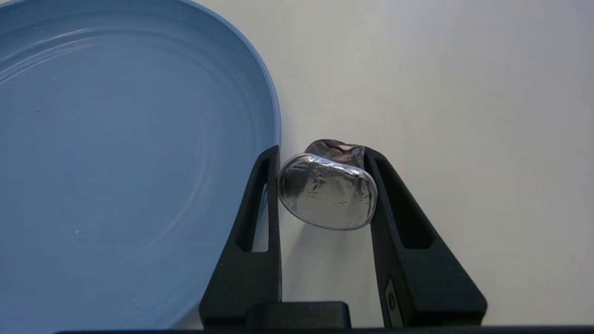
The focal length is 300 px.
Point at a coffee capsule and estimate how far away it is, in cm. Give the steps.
Pixel: (328, 196)
Edge pixels: (278, 184), (375, 184)
Apparent span = 375 − 278 = 97 px
Physical span ≈ 3.3 cm
Distance from the camera = focal length × physical span / apparent span = 300 × 3.3 / 97 = 10.2 cm
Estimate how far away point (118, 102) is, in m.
0.169
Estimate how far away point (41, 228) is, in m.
0.142
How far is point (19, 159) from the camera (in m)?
0.155
